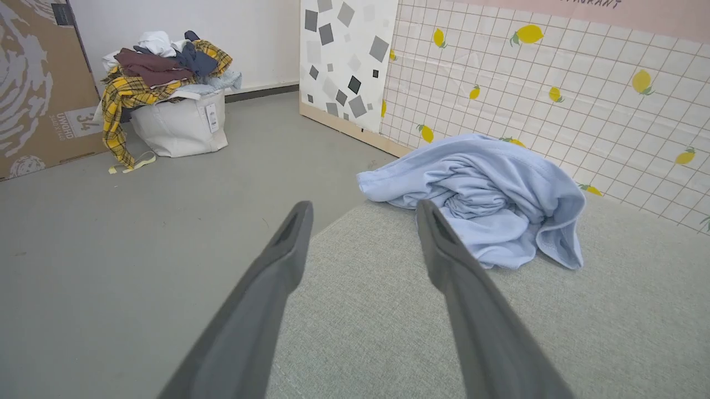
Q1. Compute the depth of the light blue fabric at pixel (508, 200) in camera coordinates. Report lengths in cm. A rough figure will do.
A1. That's 30 centimetres.

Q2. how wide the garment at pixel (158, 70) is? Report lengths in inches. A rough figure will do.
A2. My estimate is 4 inches.

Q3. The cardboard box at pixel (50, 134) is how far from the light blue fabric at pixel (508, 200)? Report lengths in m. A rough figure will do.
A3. My estimate is 1.48 metres.

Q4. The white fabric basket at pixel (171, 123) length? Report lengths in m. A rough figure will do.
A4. Somewhere around 0.34 metres.

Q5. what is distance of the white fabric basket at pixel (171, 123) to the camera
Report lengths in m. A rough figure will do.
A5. I'd estimate 1.04 metres.

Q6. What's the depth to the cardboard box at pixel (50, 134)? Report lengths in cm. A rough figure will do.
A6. About 97 centimetres.

